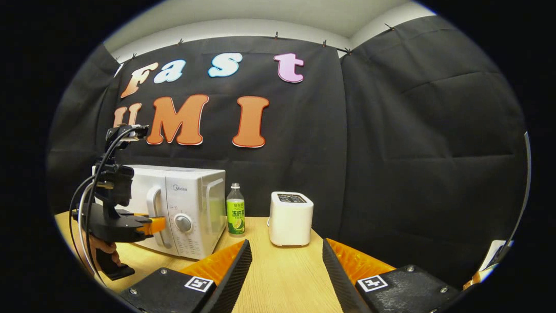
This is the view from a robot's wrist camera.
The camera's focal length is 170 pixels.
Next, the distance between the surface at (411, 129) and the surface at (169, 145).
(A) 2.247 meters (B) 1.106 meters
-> (B)
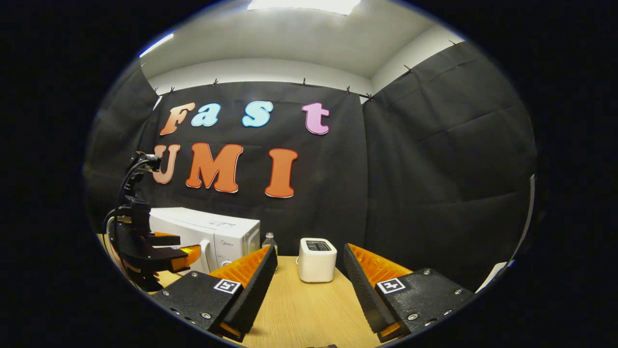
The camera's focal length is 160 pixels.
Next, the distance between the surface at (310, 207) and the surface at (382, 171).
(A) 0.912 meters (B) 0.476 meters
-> (B)
